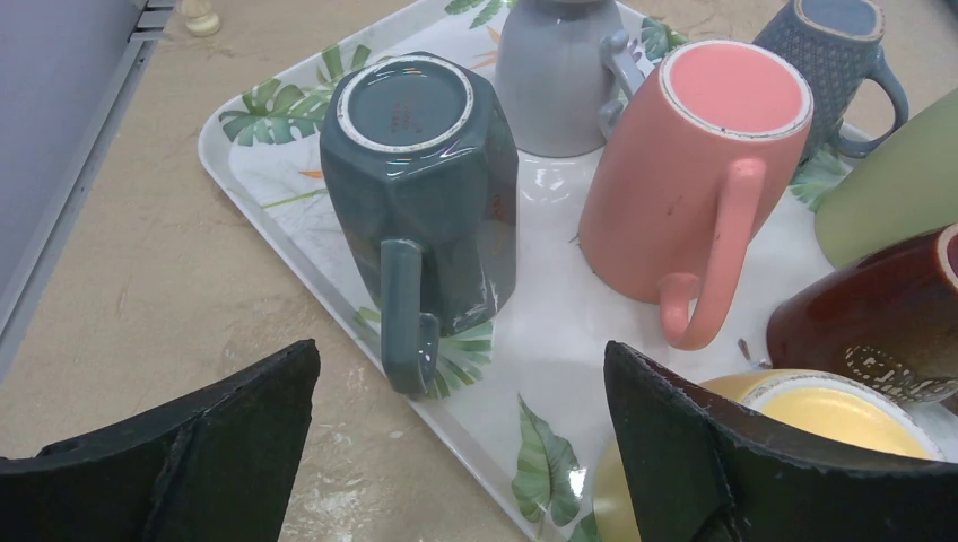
To set a sponge in the same half of the image as the brown mug located at (867,326), should the robot put it in the left or right half?
Right
With y measured downward from the top of the image, whose center has the higher y number, the light green mug located at (893,202) or the brown mug located at (867,326)?
The brown mug
